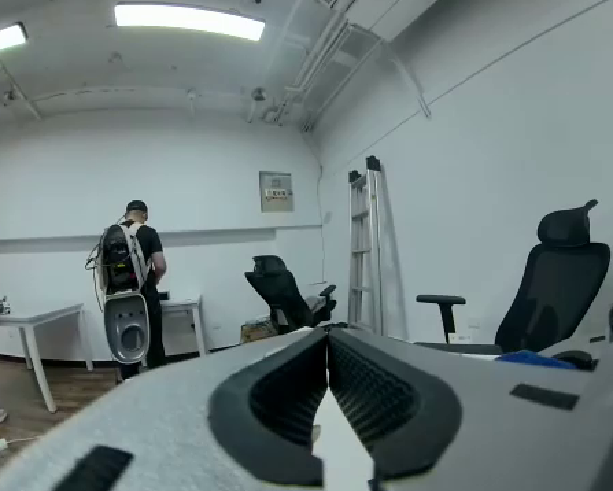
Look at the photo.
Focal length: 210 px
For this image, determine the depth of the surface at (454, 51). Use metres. 1.08
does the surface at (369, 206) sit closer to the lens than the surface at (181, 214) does yep
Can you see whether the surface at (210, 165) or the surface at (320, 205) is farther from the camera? surface at (320, 205)
